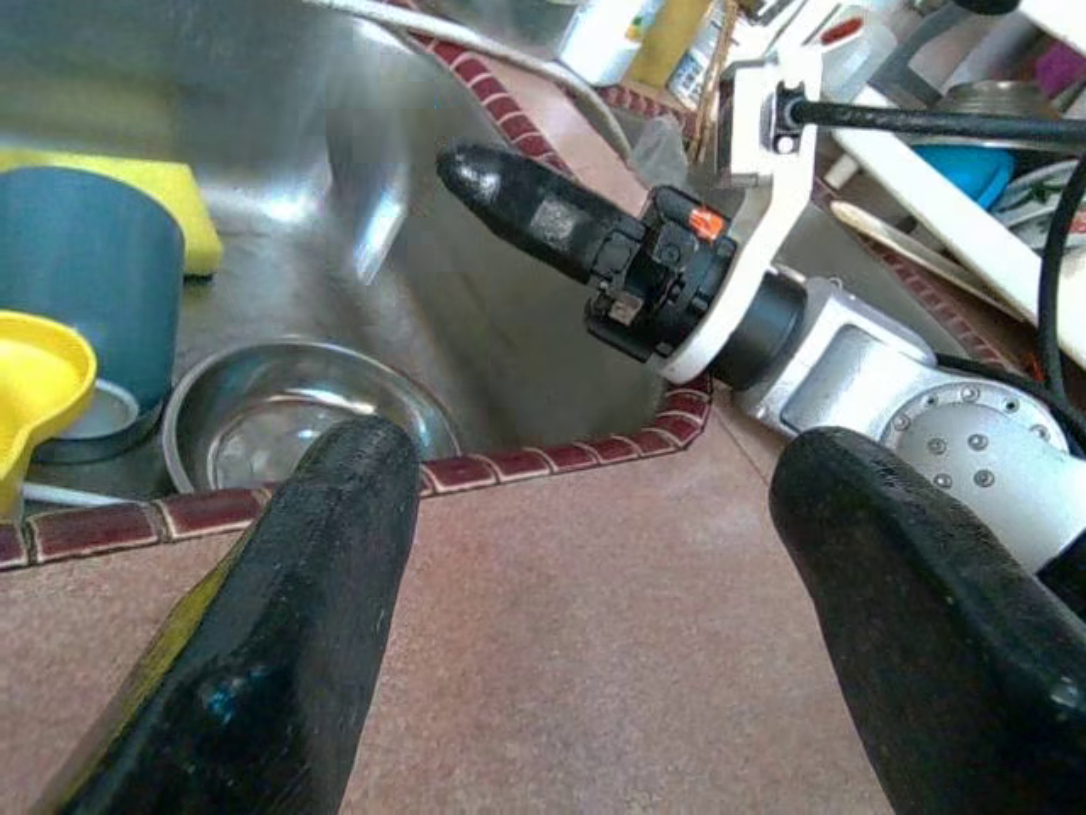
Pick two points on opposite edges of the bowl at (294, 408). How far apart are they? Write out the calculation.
Real size ≈ 13.2 cm
Edges: (163, 428), (425, 389)
Size in the image = √((425 − 163)² + (428 − 389)²) = 265 px
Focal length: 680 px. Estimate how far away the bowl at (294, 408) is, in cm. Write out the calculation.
Distance = focal length × real size ÷ size in the image = 680 × 13.2 ÷ 265 = 33.9 cm
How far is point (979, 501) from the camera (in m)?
0.218
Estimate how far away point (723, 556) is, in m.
0.204
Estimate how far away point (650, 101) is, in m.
0.585
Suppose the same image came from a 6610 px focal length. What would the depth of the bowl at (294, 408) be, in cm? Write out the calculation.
Distance = focal length × real size ÷ size in the image = 6610 × 13.2 ÷ 265 = 329.3 cm
